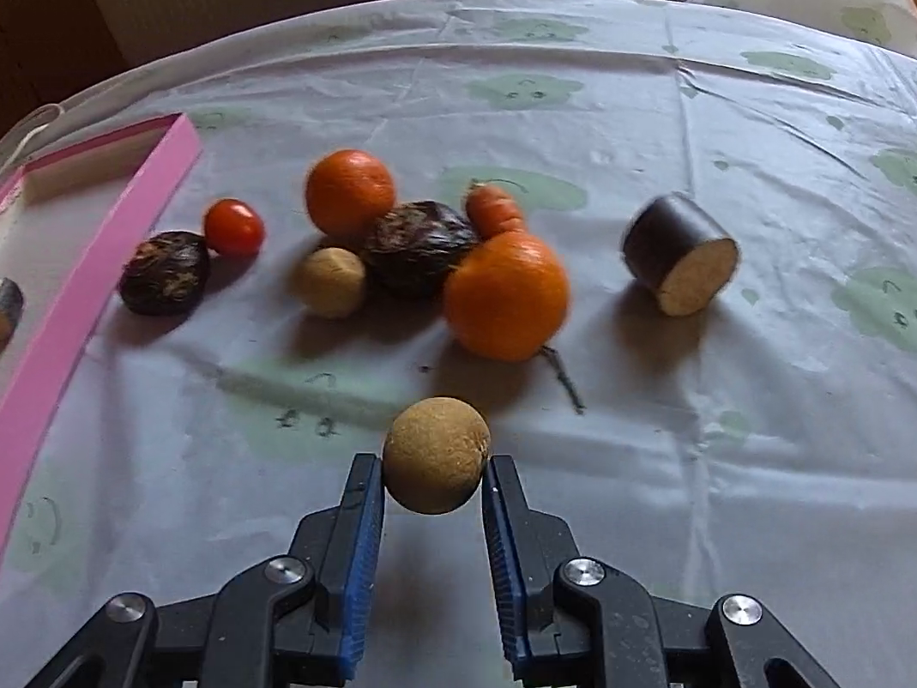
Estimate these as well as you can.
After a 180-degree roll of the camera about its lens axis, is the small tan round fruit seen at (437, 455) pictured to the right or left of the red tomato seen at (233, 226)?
Left

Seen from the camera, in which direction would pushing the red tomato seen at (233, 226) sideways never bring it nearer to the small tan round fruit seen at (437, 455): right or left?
Left

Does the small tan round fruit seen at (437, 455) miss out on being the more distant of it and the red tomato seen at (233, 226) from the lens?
Yes

